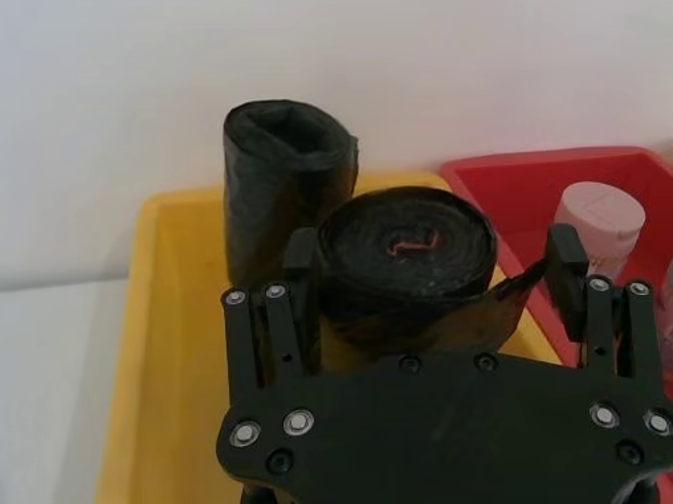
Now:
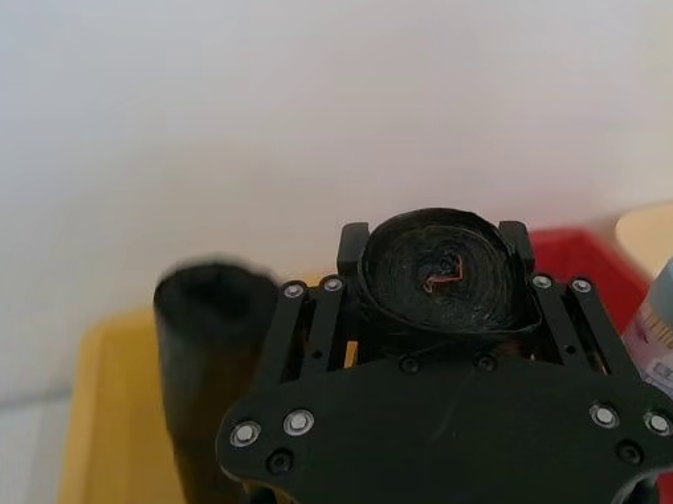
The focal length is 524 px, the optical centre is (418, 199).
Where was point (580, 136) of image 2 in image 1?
[653, 40]
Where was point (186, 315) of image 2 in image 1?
[257, 140]
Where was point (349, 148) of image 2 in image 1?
[414, 26]
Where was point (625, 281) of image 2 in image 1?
out of view
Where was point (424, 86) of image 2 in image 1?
out of view
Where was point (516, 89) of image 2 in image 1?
out of view
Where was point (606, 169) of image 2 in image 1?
out of view
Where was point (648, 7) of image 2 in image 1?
out of view
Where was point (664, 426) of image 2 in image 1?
on the gripper
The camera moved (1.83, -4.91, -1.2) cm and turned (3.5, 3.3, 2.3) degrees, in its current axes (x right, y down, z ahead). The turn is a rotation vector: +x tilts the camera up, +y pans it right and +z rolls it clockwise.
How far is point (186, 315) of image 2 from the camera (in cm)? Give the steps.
Same point in image 1: (257, 140)
Lens distortion: small
With the camera's turn undone = (257, 140) rotated by (-3.5, -3.3, -2.3) degrees = (223, 179)
Disparity in y = 179 - 315 = -136 px
Pixels from centre = 179 - 199 = -20 px
Depth = (focal length × move down - pixels from centre × move ahead) / disparity = (524 × (-4.91) - (-20) × (-1.2)) / (-136) = (-2572.84 - 24) / (-136) = -2596.84 / (-136) = 19.1 cm
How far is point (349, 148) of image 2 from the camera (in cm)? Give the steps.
Same point in image 1: (414, 26)
Lens distortion: small
With the camera's turn undone = (414, 26) rotated by (-3.5, -3.3, -2.3) degrees = (378, 61)
Disparity in y = 61 - 148 = -87 px
Pixels from centre = 61 - 199 = -138 px
Depth = (focal length × move down - pixels from centre × move ahead) / disparity = (524 × (-4.91) - (-138) × (-1.2)) / (-87) = (-2572.84 - 165.6) / (-87) = -2738.44 / (-87) = 31.5 cm
